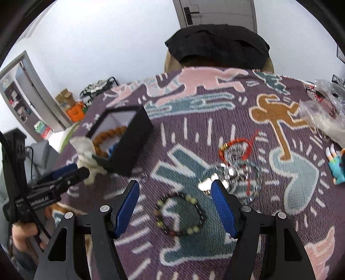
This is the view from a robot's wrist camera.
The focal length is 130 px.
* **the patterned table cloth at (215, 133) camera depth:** 8.8 in
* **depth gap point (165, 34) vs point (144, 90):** 27.7 in
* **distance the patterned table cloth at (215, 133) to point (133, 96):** 11.5 in
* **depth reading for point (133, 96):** 15.0 in
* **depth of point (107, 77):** 60.4 in
